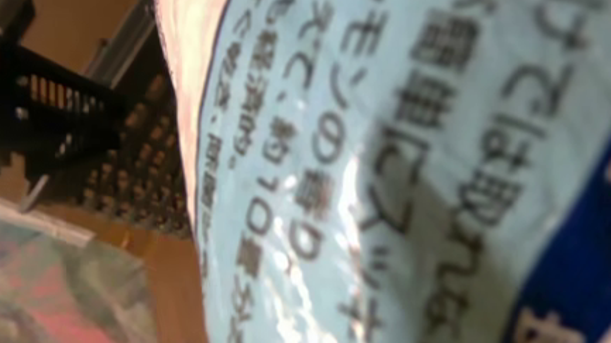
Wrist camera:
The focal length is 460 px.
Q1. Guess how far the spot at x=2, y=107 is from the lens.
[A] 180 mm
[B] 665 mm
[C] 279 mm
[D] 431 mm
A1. C

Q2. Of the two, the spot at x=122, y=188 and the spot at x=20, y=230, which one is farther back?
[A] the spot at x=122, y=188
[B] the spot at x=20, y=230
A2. B

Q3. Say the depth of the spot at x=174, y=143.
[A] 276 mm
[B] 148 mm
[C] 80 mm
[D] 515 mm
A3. D

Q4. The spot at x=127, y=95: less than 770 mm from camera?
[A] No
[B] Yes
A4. B

